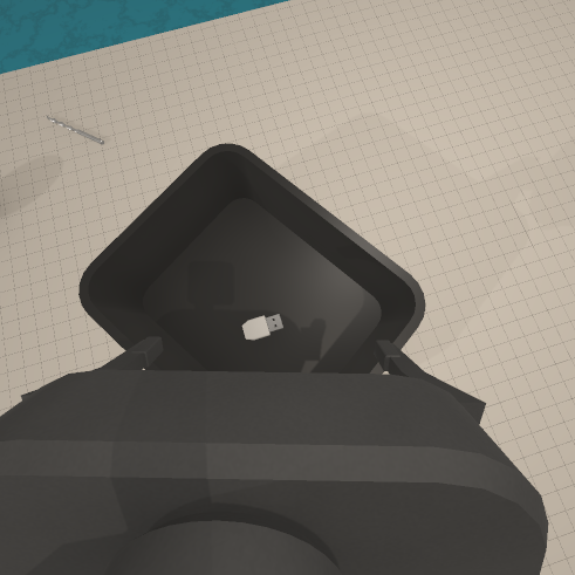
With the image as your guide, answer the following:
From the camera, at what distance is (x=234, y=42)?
10.80 inches

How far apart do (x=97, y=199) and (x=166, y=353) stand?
0.560 feet

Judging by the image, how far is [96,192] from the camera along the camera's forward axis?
24.1cm

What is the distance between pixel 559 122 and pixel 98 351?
1.562ft

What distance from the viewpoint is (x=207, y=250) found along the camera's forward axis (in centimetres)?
22.6

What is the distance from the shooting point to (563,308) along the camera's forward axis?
216 millimetres

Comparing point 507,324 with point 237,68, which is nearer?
point 507,324

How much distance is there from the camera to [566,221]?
231 millimetres

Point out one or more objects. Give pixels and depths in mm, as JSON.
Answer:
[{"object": "plug", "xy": [261, 327], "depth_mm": 204}, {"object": "bin", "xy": [245, 271], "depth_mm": 222}]

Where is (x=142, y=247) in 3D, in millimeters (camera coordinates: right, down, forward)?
(-104, -28, 181)

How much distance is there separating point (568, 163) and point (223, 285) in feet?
1.121

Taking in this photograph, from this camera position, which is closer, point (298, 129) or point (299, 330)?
point (299, 330)

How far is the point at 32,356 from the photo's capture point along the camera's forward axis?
8.34 inches

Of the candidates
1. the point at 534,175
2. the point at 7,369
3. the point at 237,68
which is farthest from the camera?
the point at 237,68

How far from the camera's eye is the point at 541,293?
0.219m

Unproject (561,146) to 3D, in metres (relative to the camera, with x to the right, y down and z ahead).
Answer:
(0.261, -0.133, 0.246)

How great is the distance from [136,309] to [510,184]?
13.75 inches

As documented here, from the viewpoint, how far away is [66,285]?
0.734 ft
